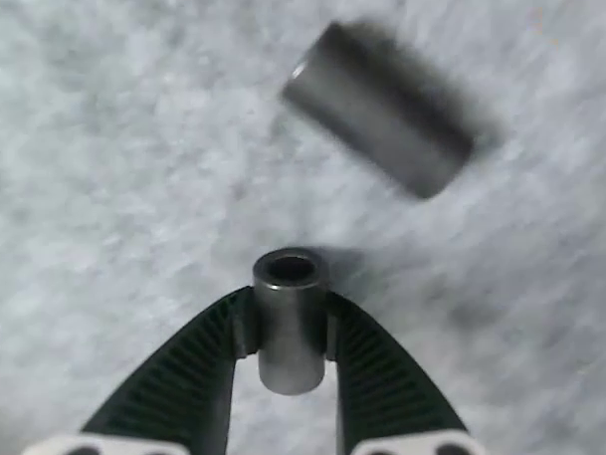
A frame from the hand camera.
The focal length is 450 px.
**Question:** Depth ordering question: the held sleeve @ (x=289, y=334) in front of pixel (x=556, y=19) relative to the camera? Yes or no?
**Answer:** no

**Question:** Depth ordering question: pixel (x=361, y=420) in front of pixel (x=117, y=140) relative to the camera? Yes or no?
**Answer:** yes

**Question:** Depth ordering question: pixel (x=364, y=120) in front of pixel (x=571, y=334) relative to the camera? Yes or no?
**Answer:** yes

**Question:** Give the 3D distance separating pixel (x=556, y=19) and the held sleeve @ (x=289, y=334). Roughly is fine.
**Answer:** 9 centimetres

**Question:** What distance is pixel (x=247, y=103) from the camera at? Roughly is fine.
**Answer:** 10 centimetres

**Question:** Along the viewing direction, how far away is pixel (x=282, y=73)? Roughly is fine.
**Answer:** 10 centimetres

**Question:** Checking: how far is pixel (x=117, y=140) from pixel (x=571, y=334)? Roughly is fine.
**Answer:** 13 centimetres

